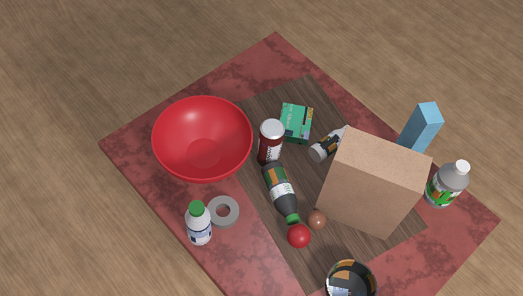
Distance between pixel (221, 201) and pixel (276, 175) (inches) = 5.2 inches
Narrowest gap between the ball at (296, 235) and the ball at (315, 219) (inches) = 0.3 inches
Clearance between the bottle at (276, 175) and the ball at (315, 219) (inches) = 0.5 inches
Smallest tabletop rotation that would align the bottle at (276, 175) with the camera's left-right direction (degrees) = 71 degrees
